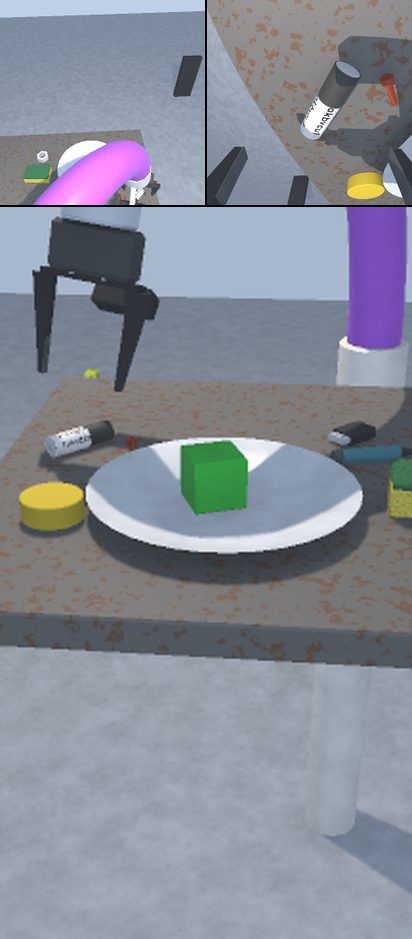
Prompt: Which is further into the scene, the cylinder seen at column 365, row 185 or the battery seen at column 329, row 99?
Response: the cylinder

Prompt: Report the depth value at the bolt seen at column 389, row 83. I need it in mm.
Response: about 112 millimetres

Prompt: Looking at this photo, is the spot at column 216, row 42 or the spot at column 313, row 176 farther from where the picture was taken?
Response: the spot at column 216, row 42

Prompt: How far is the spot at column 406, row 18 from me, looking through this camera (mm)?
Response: about 91 millimetres

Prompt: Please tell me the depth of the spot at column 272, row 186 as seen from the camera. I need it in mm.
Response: about 2279 millimetres

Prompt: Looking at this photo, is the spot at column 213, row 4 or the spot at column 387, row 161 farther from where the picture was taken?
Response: the spot at column 387, row 161

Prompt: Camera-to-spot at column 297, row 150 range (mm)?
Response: about 195 millimetres

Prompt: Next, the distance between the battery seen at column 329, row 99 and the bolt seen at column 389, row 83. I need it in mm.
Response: about 45 millimetres

